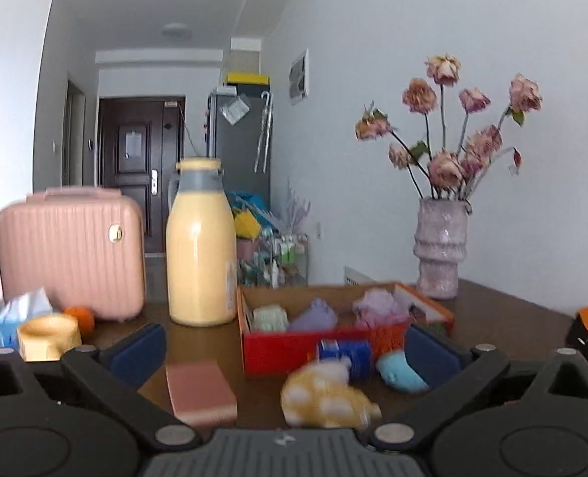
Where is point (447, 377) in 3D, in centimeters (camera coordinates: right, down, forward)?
(4.5, 4.1, 9.8)

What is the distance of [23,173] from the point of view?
2.27 meters

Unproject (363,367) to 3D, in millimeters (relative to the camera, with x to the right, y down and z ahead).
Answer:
(97, 179, 492)

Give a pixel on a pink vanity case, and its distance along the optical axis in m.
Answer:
(71, 249), 0.604 m

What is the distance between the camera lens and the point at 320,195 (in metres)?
2.25

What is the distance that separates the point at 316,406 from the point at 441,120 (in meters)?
1.04

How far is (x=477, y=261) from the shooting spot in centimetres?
101.9

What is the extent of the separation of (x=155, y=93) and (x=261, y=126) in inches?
85.29

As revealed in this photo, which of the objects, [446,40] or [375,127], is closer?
[375,127]

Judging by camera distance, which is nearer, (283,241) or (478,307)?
(478,307)

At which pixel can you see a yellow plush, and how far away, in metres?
(327, 397), 0.371 metres

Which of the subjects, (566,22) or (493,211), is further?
(493,211)

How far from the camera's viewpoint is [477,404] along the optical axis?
0.07 meters

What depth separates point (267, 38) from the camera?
11.429ft

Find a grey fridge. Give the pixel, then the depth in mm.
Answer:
(239, 144), 3270 mm

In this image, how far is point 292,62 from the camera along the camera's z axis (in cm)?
266.8

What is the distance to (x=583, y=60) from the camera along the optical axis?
584 mm

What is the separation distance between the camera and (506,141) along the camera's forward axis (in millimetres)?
871

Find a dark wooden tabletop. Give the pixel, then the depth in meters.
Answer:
(500,314), 0.740 meters

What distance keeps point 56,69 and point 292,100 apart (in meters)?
2.13

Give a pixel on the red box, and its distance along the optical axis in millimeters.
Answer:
(289, 349), 503 millimeters

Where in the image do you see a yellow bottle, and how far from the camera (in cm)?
(201,249), 67.8 cm

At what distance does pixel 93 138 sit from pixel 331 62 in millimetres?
3593
